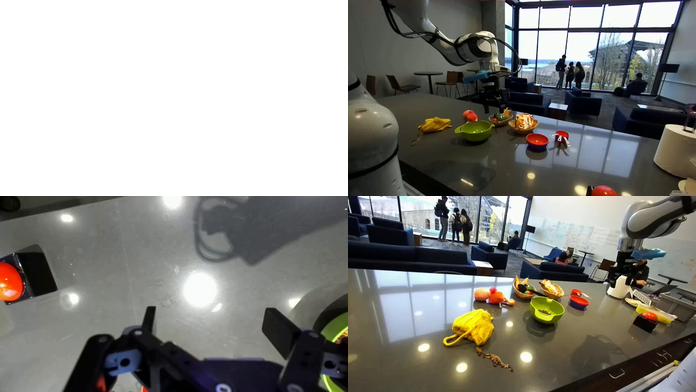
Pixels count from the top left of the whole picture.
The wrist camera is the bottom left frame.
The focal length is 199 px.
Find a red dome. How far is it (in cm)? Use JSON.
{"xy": [9, 282], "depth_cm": 45.4}
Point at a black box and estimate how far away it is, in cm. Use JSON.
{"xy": [38, 272], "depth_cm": 51.1}
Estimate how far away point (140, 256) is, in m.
0.472
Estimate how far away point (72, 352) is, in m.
0.584
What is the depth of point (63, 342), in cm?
58.4
